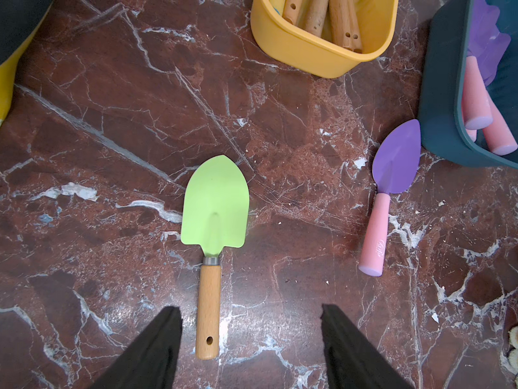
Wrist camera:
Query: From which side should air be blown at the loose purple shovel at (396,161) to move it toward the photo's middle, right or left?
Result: right
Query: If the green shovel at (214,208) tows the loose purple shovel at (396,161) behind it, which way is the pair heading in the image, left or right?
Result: left
